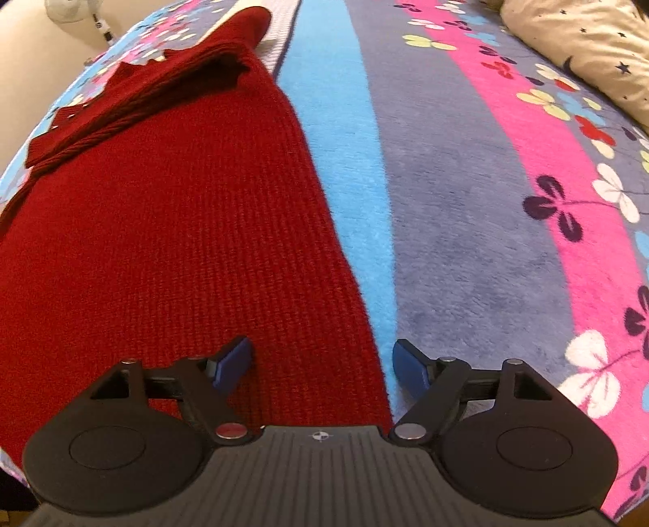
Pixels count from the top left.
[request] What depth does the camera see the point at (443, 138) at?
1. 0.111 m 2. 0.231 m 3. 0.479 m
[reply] 2
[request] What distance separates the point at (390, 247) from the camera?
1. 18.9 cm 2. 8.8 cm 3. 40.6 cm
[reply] 1
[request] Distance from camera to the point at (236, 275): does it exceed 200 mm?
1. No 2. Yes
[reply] 1
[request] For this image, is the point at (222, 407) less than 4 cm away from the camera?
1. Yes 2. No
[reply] 2
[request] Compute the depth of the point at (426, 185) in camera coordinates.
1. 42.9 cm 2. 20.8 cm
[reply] 2
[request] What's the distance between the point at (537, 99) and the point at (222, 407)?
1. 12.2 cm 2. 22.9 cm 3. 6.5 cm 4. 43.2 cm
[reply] 4
